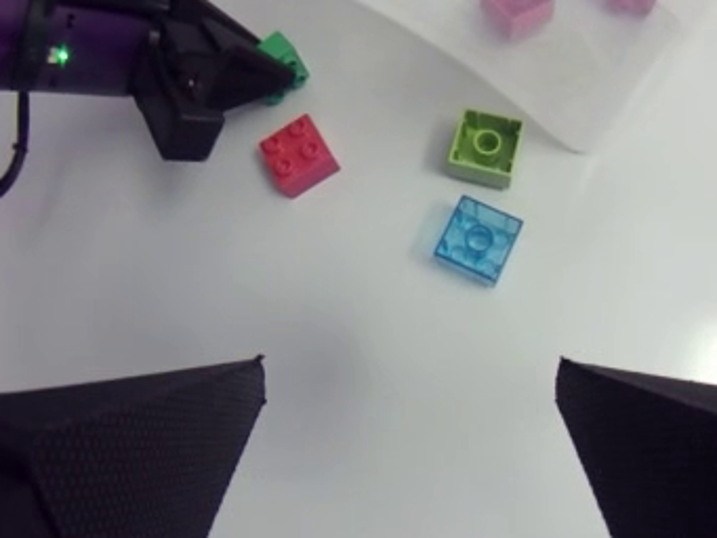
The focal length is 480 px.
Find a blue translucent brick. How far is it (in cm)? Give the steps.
Location: (480, 238)
Edges: (448, 224), (510, 255)
Size in the image = √((510 - 448)² + (255 - 224)²) = 69 px
Actual size ≈ 3.2 cm
Distance = focal length · actual size / size in the image = 480 · 3.2 / 69 = 22.3 cm
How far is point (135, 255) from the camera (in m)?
0.262
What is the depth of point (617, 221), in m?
0.233
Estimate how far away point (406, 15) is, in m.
0.277
